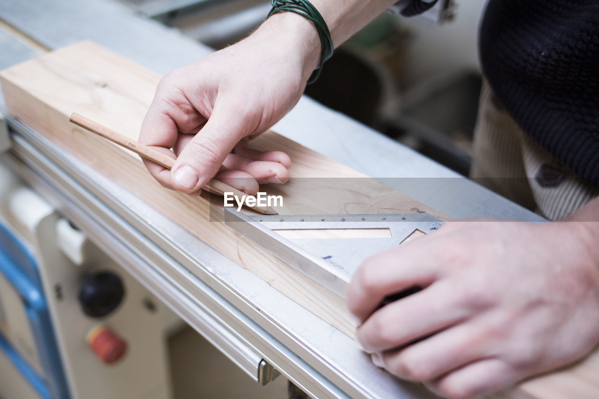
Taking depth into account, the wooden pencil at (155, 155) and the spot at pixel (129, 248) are 12.6 centimetres apart.
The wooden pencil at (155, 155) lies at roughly 46.2 centimetres from the camera.
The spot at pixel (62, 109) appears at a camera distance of 54.7 centimetres.
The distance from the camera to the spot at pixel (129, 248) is 55.4 centimetres.
